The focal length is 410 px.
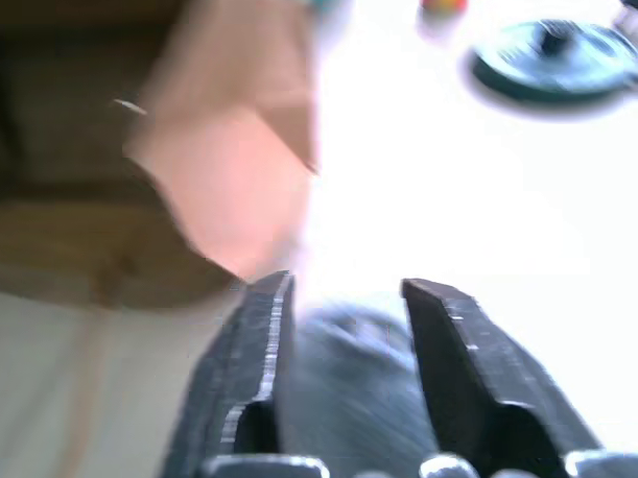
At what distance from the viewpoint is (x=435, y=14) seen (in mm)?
364

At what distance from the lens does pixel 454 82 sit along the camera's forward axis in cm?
29.7

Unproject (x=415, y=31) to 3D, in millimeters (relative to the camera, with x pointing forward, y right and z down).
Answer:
(348, 81, -175)

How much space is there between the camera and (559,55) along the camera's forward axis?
0.28m

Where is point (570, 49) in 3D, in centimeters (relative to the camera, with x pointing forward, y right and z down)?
(28.5, 17.5, -13.2)

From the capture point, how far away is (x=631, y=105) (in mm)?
260

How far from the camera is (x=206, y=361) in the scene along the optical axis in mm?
66

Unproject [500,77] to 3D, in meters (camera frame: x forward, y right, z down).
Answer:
(0.279, 0.124, -0.110)

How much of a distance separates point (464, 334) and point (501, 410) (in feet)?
0.04

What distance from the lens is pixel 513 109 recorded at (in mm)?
271

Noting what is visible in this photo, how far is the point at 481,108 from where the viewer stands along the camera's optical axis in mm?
275

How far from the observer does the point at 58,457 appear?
6.47 inches

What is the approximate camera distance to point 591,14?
1.070 ft

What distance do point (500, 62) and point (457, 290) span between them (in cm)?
25.5
